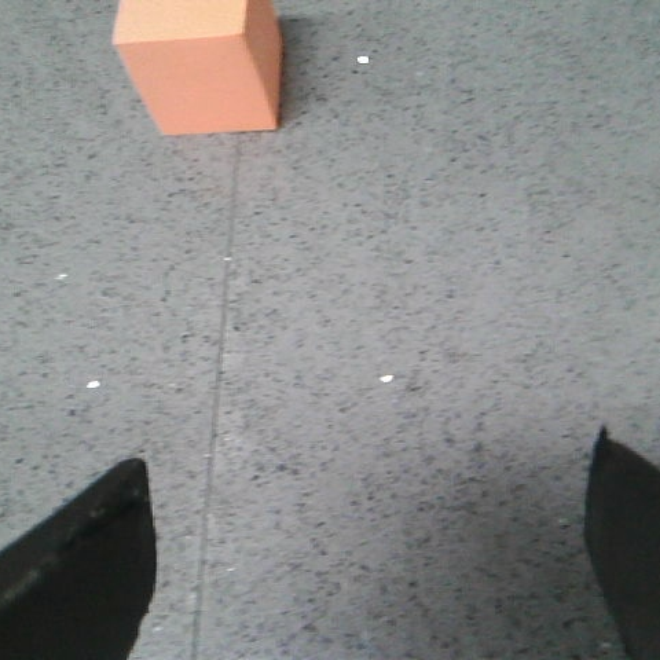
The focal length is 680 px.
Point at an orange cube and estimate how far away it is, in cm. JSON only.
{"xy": [201, 58], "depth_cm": 30.3}
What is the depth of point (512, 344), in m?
0.287
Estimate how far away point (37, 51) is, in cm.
38.2
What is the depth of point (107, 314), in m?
0.308
